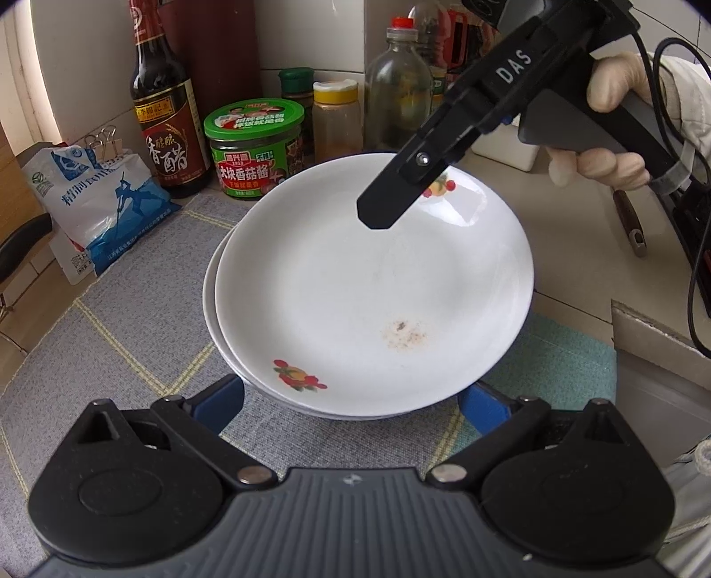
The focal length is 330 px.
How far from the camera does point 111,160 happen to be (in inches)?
9.87

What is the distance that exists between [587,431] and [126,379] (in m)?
0.245

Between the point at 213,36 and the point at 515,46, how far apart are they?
32.4 cm

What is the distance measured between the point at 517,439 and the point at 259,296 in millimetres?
144

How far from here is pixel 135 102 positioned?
0.230m

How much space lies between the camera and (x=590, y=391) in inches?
6.75

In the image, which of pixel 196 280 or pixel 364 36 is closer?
pixel 196 280

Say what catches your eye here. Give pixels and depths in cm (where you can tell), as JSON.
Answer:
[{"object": "yellow-capped spice jar", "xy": [336, 115], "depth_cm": 30.2}, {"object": "vinegar bottle", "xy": [168, 112], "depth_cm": 24.7}, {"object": "glass bottle", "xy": [398, 90]}, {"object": "grey mat", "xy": [133, 320], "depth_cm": 21.3}, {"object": "salt bag", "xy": [98, 195], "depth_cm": 23.2}, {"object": "green-lidded sauce jar", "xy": [255, 147], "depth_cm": 26.5}]

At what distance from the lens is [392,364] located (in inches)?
6.28

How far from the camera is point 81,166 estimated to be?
22.5 centimetres

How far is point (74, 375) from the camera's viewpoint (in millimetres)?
179

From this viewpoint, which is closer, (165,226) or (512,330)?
(512,330)

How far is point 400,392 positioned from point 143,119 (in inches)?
13.02

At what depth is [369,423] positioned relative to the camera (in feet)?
0.548

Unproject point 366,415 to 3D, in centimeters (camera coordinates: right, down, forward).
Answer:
(0.6, 4.6, 12.5)

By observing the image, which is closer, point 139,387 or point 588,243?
point 139,387

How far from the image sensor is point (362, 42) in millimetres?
274

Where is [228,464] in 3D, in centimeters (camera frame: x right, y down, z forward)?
(-2.7, 3.7, 6.4)
